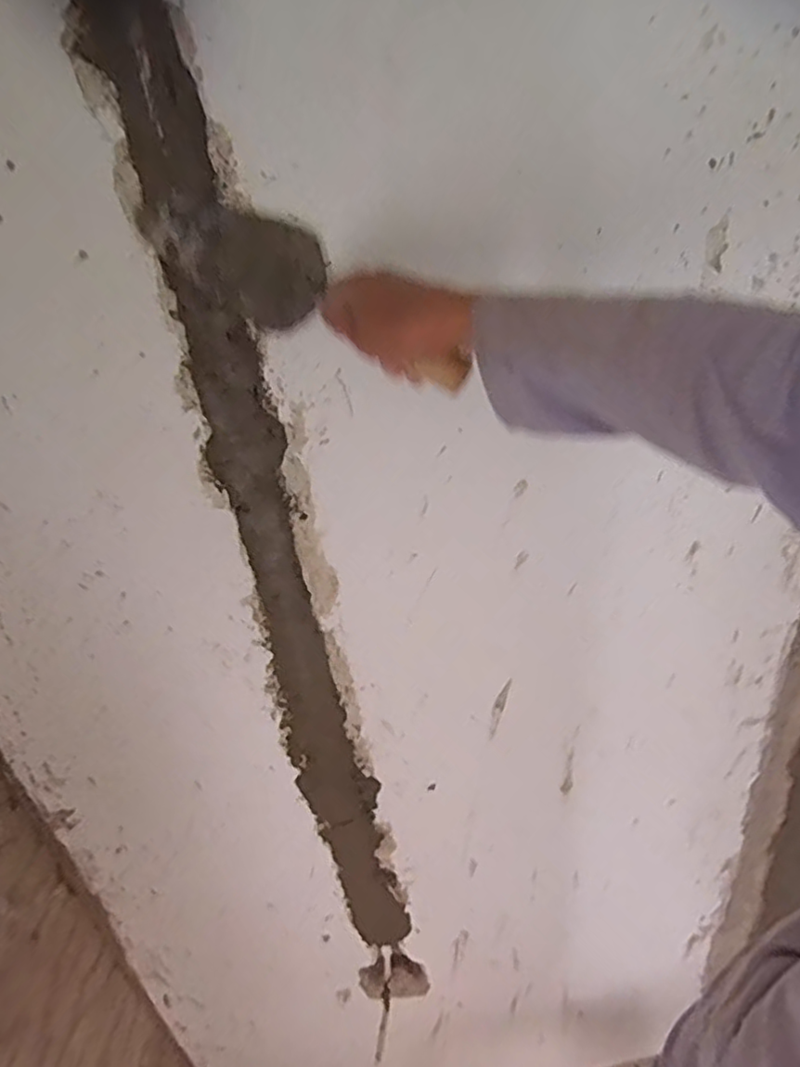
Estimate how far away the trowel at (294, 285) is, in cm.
51.5
